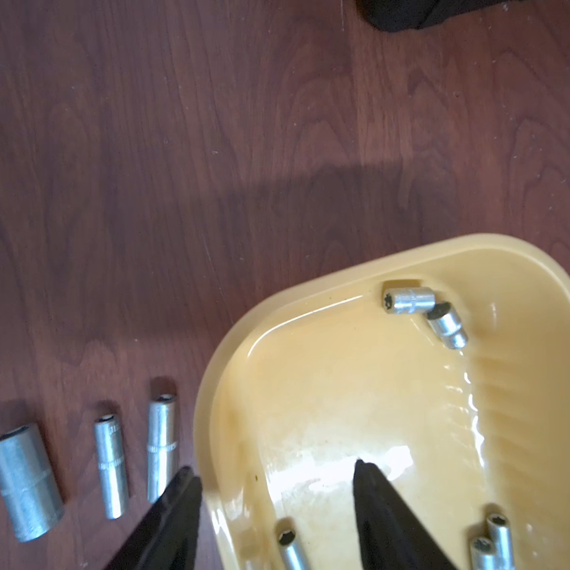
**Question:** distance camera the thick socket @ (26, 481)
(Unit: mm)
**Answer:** About 150 mm from the camera.

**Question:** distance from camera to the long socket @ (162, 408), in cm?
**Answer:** 16.1 cm or so.

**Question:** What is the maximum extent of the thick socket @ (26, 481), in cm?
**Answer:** 4.9 cm.

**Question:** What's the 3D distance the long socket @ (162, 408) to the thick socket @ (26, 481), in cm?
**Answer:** It's about 6.8 cm.

